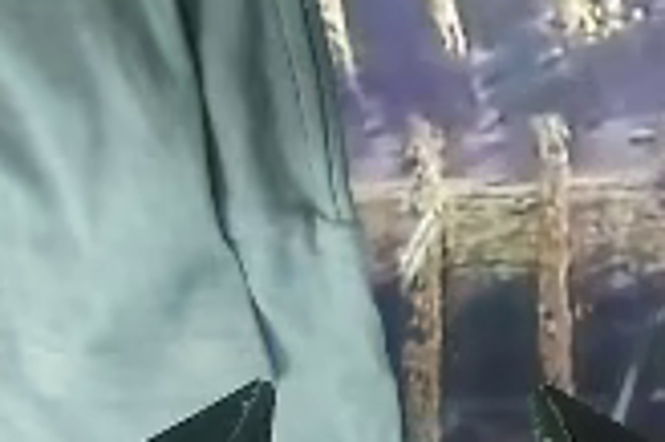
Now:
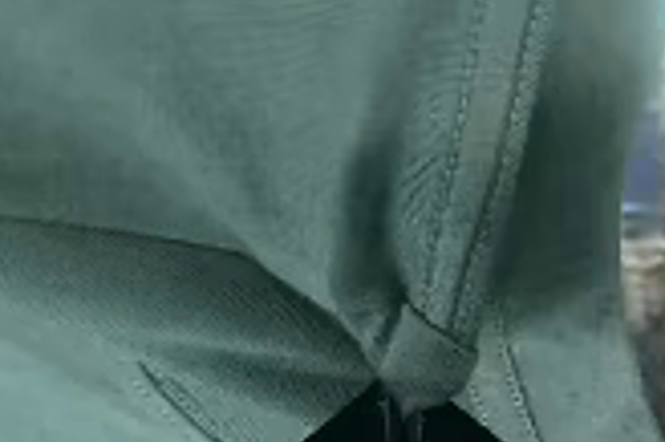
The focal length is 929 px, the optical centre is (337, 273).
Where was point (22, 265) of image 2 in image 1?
out of view
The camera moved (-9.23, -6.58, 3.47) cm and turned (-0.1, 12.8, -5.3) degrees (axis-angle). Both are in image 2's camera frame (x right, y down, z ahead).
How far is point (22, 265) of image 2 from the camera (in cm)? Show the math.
In image 1: out of view, so can't triangulate
Depth ~ 17.4 cm
